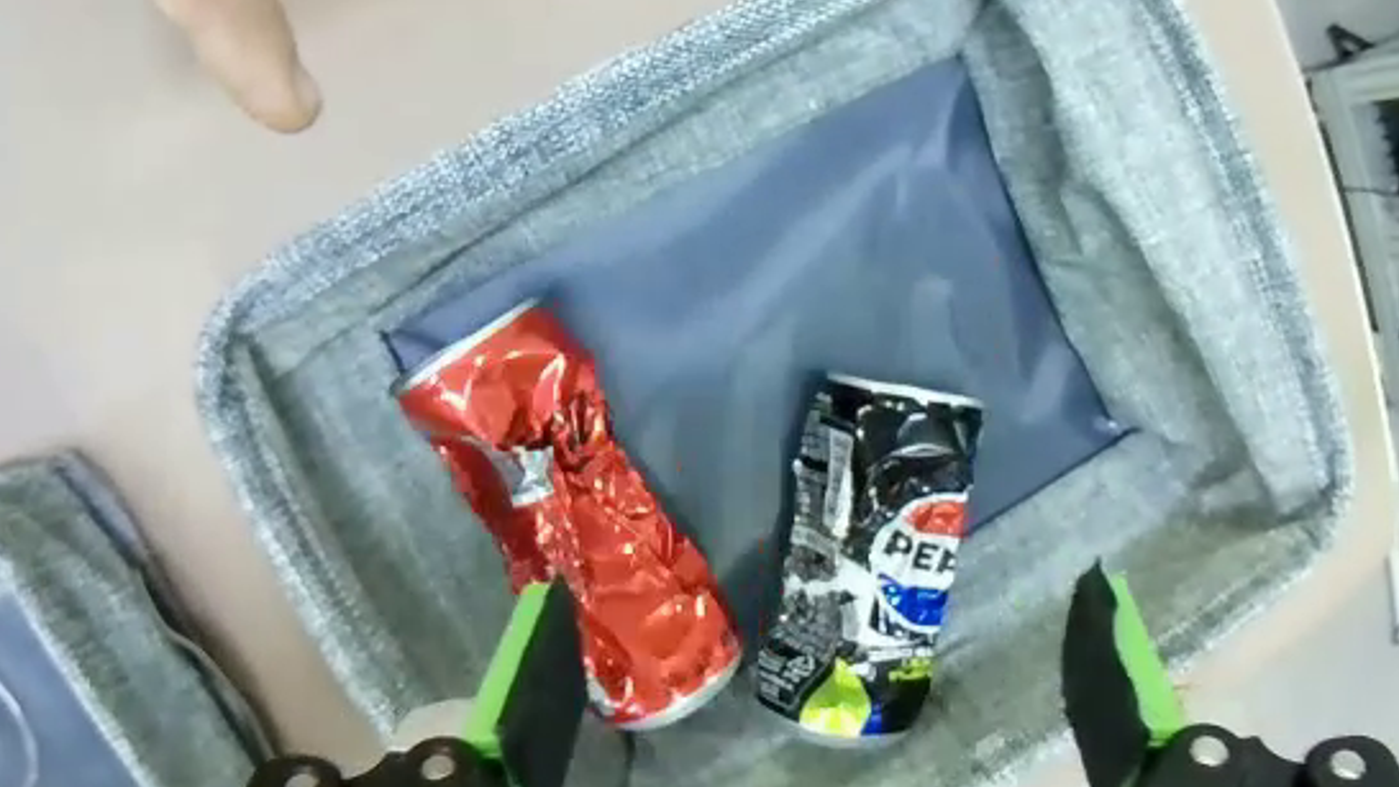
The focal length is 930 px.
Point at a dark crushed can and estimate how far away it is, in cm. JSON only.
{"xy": [875, 552], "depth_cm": 27.1}
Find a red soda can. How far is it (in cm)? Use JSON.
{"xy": [567, 516], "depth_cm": 25.3}
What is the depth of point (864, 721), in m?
0.264
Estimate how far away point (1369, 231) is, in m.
1.247
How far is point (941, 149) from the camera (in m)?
0.301
